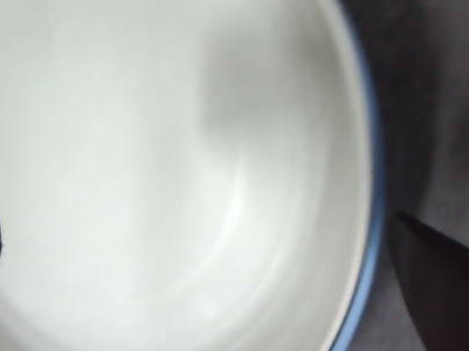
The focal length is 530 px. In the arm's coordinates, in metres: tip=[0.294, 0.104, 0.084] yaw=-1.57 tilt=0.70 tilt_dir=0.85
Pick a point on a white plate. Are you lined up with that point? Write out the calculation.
White plate: at (115, 105)
Going straight down, the gripper lands at: (281, 208)
Error right in the image ≈ -0.066 m
Error up in the image ≈ 0.034 m
Image right, in the arm's axes = (cos(yaw), sin(yaw)) = (cos(-1.57), sin(-1.57)) = (0.001, -1.000)
Image up, in the arm's axes = (-sin(yaw), cos(yaw)) = (1.000, 0.001)
Move = error right · image right + error up · image up = -0.066 · (0.001, -1.000) + 0.034 · (1.000, 0.001) = (0.034, 0.066) m
New position = tip + move = (0.294, 0.104) + (0.034, 0.066) = (0.328, 0.170) m
Length of the move = √(0.034² + 0.066²) = 0.074 m
Lined up (within 0.02 m)? 0.074 ≥ 0.02, so no
